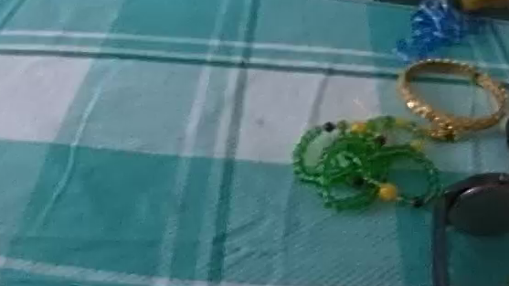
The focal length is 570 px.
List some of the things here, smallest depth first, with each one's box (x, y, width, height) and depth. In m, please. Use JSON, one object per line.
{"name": "green bead bracelet", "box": [292, 116, 149, 94], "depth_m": 0.266}
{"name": "gold bangle", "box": [398, 58, 109, 83], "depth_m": 0.304}

